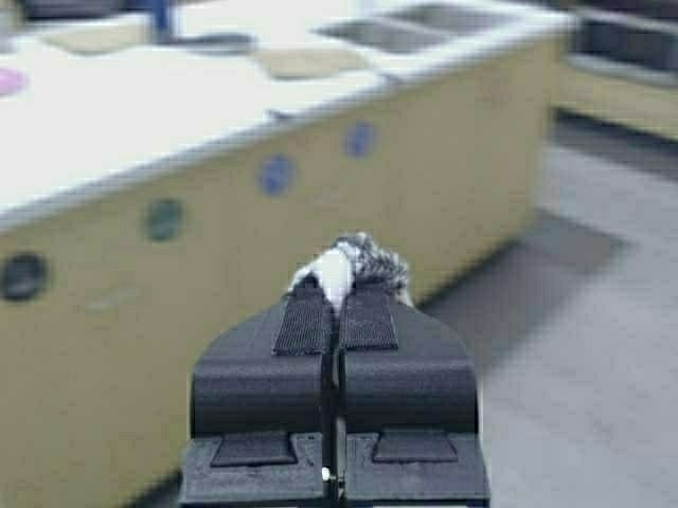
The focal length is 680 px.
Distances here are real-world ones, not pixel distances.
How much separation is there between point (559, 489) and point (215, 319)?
898 millimetres

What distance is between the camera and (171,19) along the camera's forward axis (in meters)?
1.727

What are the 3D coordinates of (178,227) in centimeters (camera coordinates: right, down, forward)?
(-34.6, -2.0, 128.1)

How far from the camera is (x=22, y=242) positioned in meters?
1.056

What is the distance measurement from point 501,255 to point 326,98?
1.229 m

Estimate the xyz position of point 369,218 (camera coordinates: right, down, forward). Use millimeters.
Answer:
(13, -48, 1743)

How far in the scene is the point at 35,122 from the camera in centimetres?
129.8

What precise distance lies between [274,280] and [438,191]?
62.3 centimetres

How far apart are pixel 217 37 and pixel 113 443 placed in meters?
1.050

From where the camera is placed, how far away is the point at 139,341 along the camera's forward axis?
1.311m

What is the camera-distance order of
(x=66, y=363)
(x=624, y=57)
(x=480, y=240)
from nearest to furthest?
(x=66, y=363)
(x=480, y=240)
(x=624, y=57)

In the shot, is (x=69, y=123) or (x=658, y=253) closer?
(x=69, y=123)

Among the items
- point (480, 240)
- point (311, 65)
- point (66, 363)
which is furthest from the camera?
point (480, 240)

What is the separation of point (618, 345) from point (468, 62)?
0.967 metres

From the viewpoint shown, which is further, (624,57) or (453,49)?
(624,57)

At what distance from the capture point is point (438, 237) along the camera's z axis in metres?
2.059

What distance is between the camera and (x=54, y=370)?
1188 mm

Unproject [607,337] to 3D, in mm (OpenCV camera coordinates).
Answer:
(750, 308, 2103)

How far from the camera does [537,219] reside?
8.911ft

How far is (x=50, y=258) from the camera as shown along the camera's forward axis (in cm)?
110.3

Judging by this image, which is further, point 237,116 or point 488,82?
point 488,82

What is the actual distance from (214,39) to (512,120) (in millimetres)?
937

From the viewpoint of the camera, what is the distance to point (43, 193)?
3.466 feet
